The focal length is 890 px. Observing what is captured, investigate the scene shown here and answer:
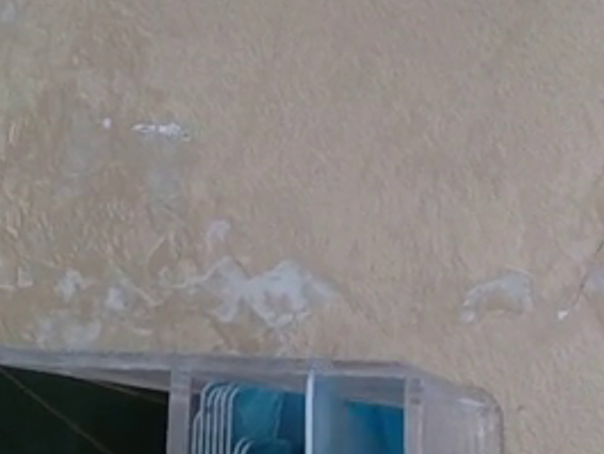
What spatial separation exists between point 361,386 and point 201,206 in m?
0.072

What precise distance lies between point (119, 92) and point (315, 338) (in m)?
0.069

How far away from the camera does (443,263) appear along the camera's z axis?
17.7 centimetres

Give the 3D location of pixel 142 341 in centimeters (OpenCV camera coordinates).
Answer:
(-3.2, 2.3, 17.7)

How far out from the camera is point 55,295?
0.181m

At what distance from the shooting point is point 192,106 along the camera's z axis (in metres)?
0.192

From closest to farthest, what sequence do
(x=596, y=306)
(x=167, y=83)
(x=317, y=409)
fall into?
(x=317, y=409) < (x=596, y=306) < (x=167, y=83)

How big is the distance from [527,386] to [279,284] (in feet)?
0.172

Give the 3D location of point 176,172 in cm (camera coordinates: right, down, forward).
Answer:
(-2.6, -1.1, 18.8)

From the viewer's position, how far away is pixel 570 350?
170 millimetres

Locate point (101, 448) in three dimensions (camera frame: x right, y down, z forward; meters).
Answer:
(-0.028, 0.031, 0.123)

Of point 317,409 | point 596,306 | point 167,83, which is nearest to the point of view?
point 317,409

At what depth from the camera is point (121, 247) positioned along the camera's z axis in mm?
183

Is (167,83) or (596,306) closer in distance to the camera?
(596,306)

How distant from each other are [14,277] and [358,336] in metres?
0.072

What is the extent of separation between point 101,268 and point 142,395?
0.061 m

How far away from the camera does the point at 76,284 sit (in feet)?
0.596

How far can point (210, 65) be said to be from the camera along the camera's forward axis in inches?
7.68

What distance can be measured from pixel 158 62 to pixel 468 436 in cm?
10.2

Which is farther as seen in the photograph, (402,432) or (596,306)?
(596,306)

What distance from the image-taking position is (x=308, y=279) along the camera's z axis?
178 mm

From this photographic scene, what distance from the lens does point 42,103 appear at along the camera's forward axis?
195 mm

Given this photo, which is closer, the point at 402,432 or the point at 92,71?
the point at 402,432
